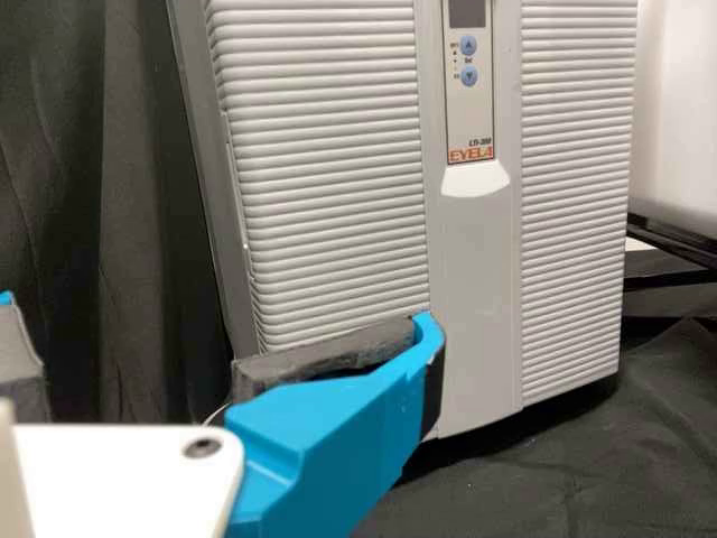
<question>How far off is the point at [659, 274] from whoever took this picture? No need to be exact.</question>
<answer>about 56cm</answer>
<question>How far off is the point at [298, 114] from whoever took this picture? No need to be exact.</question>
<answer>about 30cm</answer>
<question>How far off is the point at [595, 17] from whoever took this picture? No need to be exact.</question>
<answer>about 35cm</answer>
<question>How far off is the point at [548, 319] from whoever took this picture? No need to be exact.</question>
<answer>about 39cm</answer>
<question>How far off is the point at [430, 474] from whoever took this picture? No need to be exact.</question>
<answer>about 39cm</answer>
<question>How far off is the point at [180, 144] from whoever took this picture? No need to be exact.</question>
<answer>about 43cm</answer>
